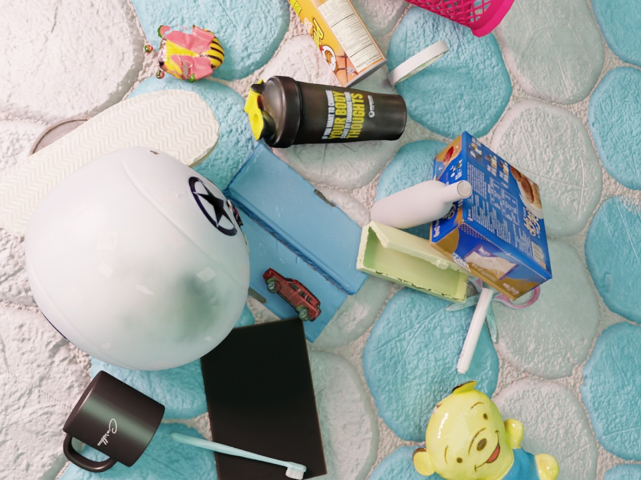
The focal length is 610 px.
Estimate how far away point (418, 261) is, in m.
0.819
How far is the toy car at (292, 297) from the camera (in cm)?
79.7
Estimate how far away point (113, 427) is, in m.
0.675
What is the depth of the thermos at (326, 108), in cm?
84.4
